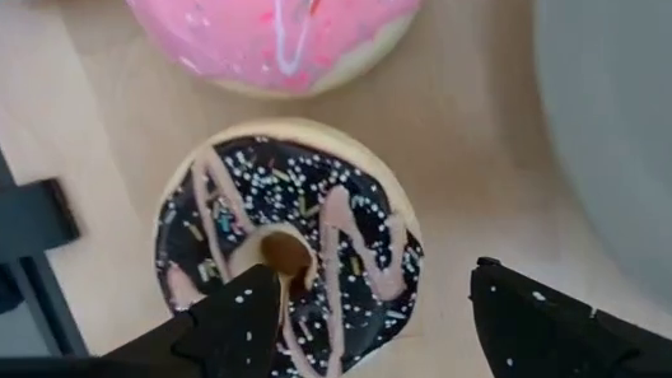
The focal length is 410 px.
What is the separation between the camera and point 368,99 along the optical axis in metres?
0.127

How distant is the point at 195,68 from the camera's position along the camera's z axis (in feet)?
0.352

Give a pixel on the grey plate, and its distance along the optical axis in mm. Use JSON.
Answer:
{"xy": [652, 124], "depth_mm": 112}

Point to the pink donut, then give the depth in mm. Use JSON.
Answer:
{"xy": [276, 23], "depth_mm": 97}

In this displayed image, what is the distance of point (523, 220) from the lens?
129 mm

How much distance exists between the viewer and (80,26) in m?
0.136

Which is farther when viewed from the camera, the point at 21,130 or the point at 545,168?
the point at 21,130

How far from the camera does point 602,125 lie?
0.113 meters

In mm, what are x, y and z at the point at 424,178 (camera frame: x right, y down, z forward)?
(28, -3, 131)

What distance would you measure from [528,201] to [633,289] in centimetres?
4.3

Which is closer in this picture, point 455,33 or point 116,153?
point 455,33

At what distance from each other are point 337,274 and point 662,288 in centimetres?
9.8

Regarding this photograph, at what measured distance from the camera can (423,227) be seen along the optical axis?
5.28 inches

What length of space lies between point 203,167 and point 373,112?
53 mm

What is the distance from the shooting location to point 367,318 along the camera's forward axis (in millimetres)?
112

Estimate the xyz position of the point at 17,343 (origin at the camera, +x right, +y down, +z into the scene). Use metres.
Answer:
(-0.139, 0.067, 0.175)

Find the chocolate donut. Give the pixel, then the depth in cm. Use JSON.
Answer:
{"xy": [289, 247], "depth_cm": 11.8}

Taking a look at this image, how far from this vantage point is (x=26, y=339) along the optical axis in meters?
0.173

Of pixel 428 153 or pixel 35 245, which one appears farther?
pixel 35 245

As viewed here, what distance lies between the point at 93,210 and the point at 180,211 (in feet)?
0.197
